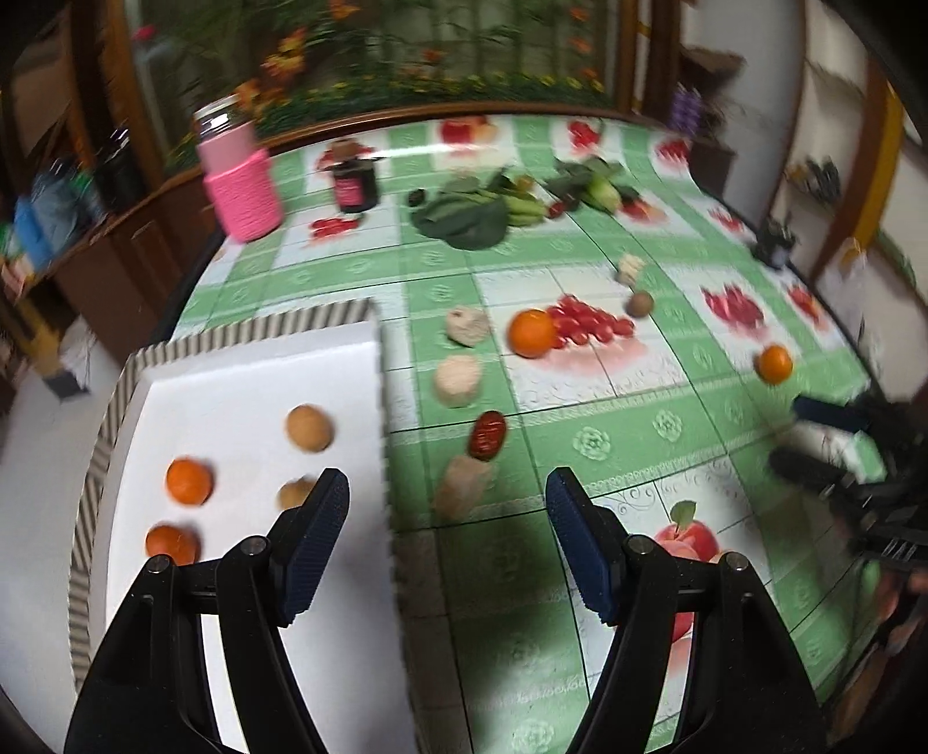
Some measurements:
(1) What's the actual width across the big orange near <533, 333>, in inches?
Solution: 1.3 in
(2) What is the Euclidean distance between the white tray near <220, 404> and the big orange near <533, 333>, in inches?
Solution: 8.7 in
